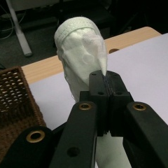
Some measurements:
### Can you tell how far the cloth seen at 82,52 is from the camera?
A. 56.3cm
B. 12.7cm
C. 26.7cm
B

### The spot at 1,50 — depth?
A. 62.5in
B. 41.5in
A

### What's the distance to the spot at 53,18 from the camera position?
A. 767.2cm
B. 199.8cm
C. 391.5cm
B

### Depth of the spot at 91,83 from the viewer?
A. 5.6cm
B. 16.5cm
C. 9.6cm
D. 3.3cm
C

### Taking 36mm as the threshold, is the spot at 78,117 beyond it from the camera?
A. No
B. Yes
B

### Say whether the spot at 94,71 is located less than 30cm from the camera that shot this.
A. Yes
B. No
A

